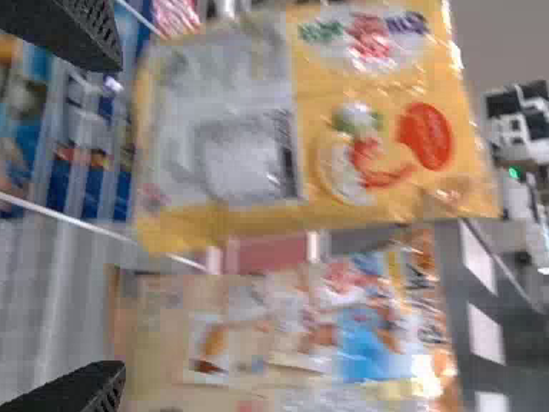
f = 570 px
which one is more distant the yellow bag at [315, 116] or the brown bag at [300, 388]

yellow bag

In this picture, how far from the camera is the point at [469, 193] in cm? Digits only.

34.3

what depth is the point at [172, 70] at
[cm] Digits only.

40.8

